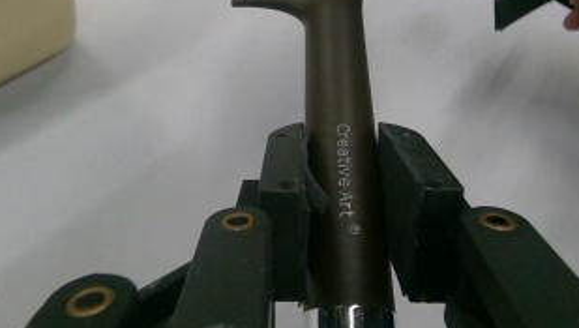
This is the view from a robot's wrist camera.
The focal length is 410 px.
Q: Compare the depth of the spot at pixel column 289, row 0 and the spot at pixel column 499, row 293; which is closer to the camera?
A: The spot at pixel column 499, row 293
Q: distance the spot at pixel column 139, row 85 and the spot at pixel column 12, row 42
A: 56 mm
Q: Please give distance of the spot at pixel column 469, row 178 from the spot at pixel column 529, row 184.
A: 42 mm
